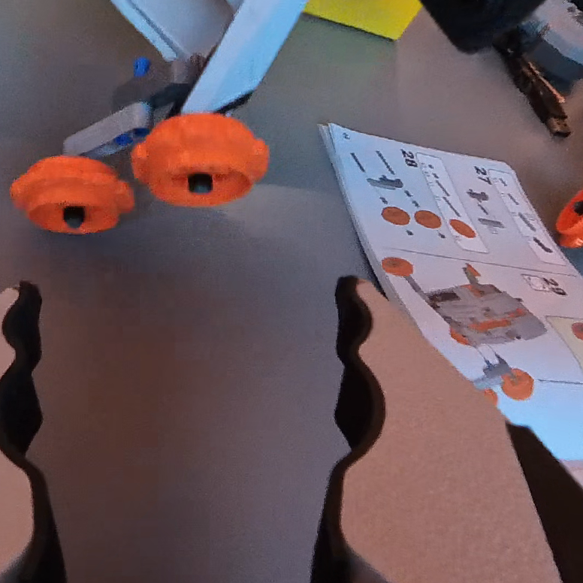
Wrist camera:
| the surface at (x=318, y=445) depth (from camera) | 20.4 cm |
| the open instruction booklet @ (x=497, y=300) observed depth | 28.3 cm |
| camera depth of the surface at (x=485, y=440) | 9.2 cm |
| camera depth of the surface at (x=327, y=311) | 24.6 cm |
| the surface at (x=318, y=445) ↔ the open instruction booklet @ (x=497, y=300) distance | 12.1 cm |
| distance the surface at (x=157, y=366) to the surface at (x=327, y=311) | 8.0 cm |
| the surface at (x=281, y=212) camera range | 27.2 cm |
